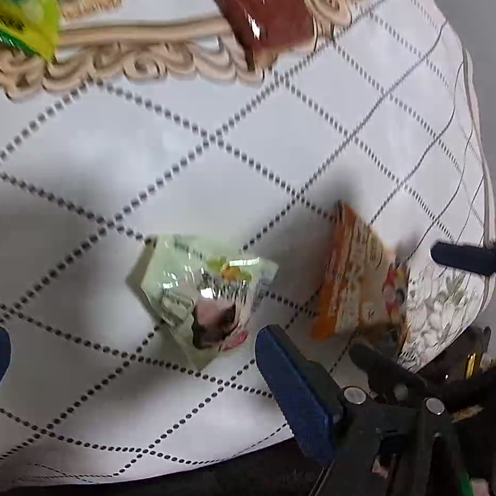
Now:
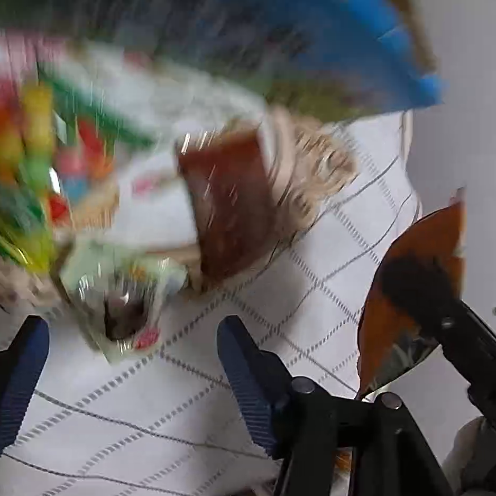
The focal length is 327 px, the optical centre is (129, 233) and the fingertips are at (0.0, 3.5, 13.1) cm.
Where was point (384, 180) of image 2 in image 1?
out of view
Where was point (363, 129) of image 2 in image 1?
out of view
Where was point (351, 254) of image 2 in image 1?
[407, 61]
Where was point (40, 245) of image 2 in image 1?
[43, 7]
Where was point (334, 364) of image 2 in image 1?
[441, 205]
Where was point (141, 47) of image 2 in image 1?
out of view
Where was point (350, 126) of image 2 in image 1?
out of view
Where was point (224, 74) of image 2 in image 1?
out of view
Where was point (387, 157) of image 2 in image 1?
out of view
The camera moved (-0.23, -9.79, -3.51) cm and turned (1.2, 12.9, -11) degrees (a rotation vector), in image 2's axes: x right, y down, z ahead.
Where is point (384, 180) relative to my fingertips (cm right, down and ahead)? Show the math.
Match in image 1: out of view, so can't triangulate
Depth by eye: about 21.9 cm
Right of the camera: about 22.4 cm
Down from the camera: about -4.7 cm
From the fingertips = (right, down, depth) - fingertips = (22.4, -4.7, 21.9) - (0.0, 3.5, 13.1) = (22.4, -8.2, 8.8) cm
Between the fingers? no
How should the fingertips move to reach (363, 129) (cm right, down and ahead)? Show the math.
Match in image 1: out of view, so can't triangulate
Depth by eye: about 20.7 cm
Right of the camera: about 19.2 cm
Down from the camera: about -8.5 cm
From the fingertips = (right, down, depth) - fingertips = (19.2, -8.5, 20.7) - (0.0, 3.5, 13.1) = (19.2, -12.0, 7.6) cm
Between the fingers? no
